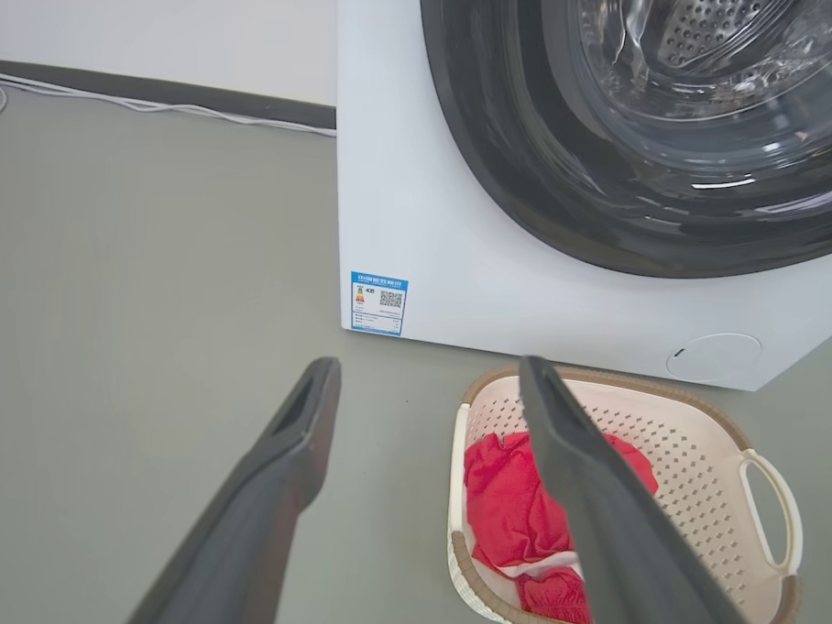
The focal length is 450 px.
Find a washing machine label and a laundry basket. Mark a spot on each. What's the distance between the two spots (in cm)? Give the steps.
Washing machine label: at (376, 290), depth ≈ 56.2 cm
Laundry basket: at (684, 434), depth ≈ 49.5 cm
Gap in the image plane ≈ 38.6 cm
Depth gap = 56.2 - 49.5 = 6.7 cm
Distance = √(gap in the image plane² + depth gap²) = √(38.6² + 6.7²) = 39.2 cm
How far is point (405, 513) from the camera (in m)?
0.493
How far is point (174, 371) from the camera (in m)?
0.557
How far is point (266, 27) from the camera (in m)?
0.814
